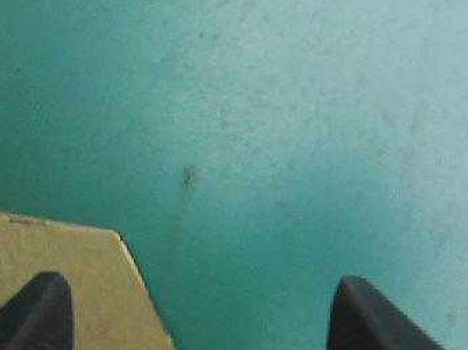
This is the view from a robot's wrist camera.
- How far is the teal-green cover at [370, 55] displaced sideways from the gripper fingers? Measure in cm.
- It comes to 6.7 cm to the right.
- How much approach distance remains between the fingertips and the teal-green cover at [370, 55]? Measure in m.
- 0.155 m ahead.
